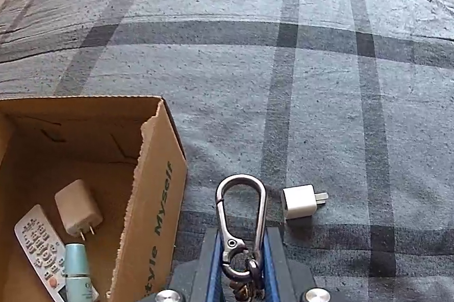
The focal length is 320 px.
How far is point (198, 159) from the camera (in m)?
0.34
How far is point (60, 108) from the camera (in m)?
0.27
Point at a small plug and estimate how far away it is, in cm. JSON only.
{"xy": [301, 203], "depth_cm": 29.3}
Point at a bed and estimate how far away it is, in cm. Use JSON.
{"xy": [350, 58], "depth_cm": 40.3}
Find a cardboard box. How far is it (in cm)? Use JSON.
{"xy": [59, 211], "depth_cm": 29.4}
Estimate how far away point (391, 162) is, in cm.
32.5
